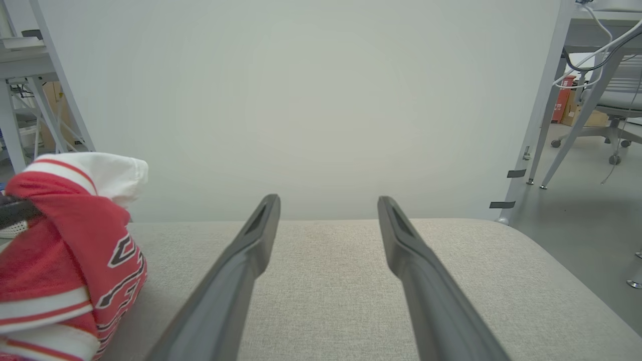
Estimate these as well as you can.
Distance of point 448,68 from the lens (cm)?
55.2
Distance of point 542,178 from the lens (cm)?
158.7
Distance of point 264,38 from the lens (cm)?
55.8
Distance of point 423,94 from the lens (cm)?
57.9
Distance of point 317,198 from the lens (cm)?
72.1
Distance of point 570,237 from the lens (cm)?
107.0
